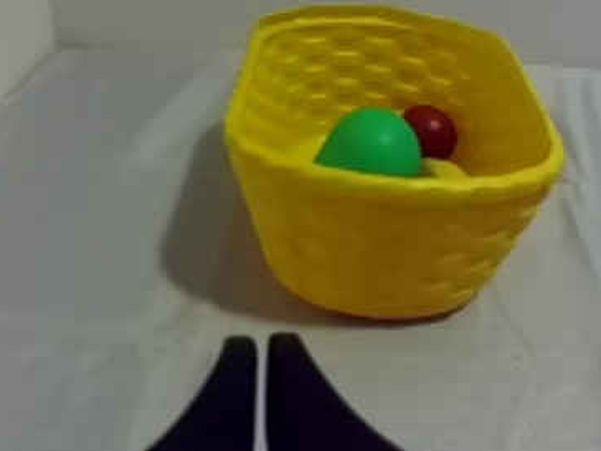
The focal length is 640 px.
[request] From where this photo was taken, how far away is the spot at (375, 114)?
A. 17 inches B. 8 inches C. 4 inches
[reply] A
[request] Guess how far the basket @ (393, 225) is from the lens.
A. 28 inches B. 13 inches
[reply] B
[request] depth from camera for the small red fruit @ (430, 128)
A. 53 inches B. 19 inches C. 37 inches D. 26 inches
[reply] B
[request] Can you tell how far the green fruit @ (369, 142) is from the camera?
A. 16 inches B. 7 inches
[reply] A
